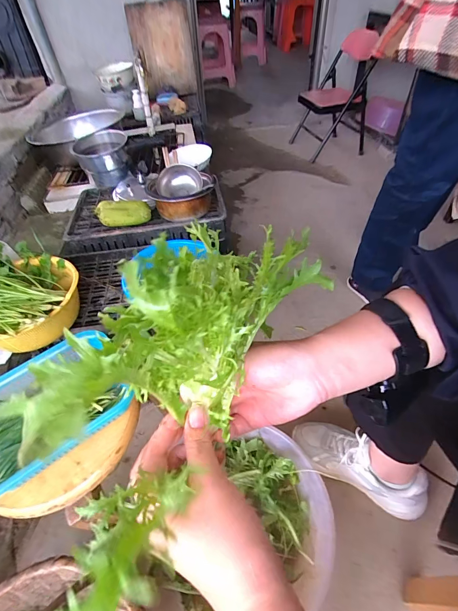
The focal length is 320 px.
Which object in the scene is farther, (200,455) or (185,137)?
(185,137)

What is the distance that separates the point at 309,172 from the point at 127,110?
99.6cm

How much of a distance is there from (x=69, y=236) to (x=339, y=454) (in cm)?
86.4

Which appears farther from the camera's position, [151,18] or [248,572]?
[151,18]

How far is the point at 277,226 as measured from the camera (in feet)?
4.454

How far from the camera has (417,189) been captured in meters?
0.719

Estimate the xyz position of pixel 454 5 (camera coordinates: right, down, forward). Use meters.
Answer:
(0.326, -0.433, 0.461)

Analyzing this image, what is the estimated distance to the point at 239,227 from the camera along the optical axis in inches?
55.50

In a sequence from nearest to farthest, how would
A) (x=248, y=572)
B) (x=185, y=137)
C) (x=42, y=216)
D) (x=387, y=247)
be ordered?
(x=248, y=572)
(x=387, y=247)
(x=42, y=216)
(x=185, y=137)

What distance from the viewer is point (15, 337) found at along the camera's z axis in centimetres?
56.7

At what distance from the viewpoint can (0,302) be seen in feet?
1.924

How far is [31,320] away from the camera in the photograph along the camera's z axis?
0.552 m

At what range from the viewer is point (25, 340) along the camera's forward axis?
589mm

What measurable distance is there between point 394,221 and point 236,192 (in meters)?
1.020

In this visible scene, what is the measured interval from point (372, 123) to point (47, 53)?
1895 mm

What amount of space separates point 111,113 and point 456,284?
4.845 ft

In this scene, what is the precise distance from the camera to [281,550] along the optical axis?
1.873ft

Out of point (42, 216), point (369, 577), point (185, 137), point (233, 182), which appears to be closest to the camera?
point (369, 577)

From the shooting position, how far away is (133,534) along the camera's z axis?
0.573ft

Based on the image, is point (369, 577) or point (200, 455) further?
point (369, 577)

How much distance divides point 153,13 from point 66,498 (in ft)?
6.513

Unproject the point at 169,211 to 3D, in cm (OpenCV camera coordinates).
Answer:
(-16.7, -26.3, 88.9)

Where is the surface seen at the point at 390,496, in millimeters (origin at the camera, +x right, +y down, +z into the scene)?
(301, 355, 593)
